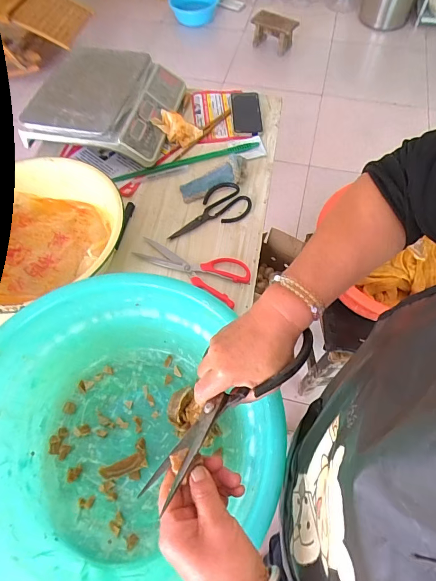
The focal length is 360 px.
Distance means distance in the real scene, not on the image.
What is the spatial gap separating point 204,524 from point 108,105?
855 mm

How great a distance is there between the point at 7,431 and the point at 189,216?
0.514 metres

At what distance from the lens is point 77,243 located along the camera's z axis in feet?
2.382

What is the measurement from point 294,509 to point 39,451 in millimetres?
422

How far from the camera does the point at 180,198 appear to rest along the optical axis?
83.1cm

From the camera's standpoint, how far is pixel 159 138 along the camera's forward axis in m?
0.884

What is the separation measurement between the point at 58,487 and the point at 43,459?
4.9 centimetres

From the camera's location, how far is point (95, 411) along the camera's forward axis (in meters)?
0.605

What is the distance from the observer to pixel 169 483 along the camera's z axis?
0.325m

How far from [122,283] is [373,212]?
35.2cm

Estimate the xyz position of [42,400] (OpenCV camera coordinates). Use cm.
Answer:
(-28.4, 17.8, 58.5)

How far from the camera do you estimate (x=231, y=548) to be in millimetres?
277

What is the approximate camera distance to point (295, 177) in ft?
5.965

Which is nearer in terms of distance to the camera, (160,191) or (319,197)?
(160,191)

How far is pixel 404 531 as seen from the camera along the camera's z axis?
0.177 meters

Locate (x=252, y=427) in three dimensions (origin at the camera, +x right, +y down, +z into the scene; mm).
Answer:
(48, 190, 503)

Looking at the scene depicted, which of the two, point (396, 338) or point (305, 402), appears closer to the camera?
point (396, 338)

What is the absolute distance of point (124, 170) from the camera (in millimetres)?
874

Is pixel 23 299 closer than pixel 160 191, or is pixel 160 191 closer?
pixel 23 299

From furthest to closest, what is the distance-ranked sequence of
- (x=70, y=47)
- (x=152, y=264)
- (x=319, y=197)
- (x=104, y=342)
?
(x=70, y=47) > (x=319, y=197) > (x=152, y=264) > (x=104, y=342)

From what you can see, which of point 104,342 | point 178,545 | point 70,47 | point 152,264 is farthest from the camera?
point 70,47

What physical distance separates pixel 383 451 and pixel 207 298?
0.364 m

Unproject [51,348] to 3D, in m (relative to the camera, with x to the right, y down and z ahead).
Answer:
(-0.261, 0.091, 0.569)
